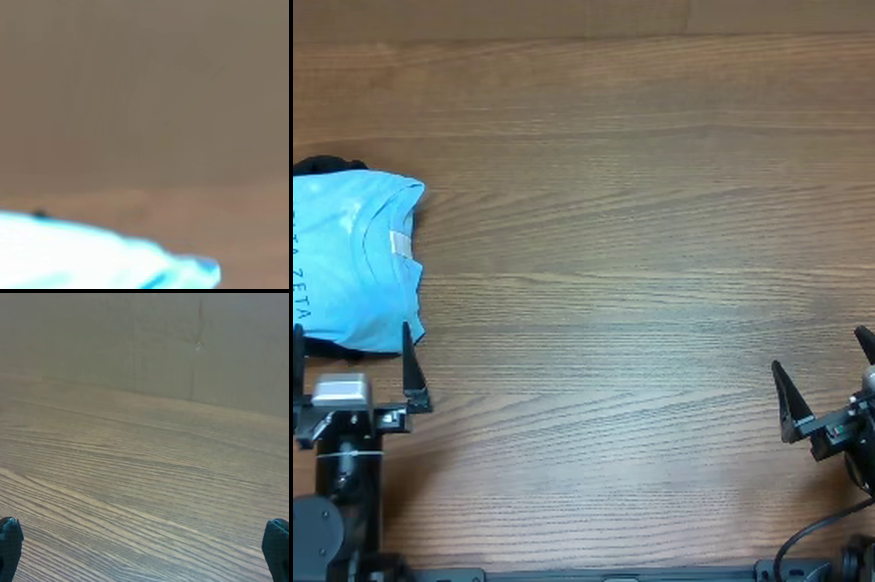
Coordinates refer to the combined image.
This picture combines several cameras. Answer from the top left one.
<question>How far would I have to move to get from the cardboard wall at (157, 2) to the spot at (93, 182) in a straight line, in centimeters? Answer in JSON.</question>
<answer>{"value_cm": 23.5}</answer>
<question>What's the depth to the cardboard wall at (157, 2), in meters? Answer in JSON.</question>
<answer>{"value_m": 0.568}</answer>
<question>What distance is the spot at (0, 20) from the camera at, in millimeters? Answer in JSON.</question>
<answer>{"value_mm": 586}</answer>
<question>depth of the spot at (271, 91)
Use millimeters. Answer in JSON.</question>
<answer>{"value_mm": 604}</answer>
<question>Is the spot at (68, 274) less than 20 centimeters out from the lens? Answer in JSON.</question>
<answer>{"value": false}</answer>
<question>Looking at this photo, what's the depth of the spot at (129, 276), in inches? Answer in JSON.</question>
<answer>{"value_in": 12.8}</answer>
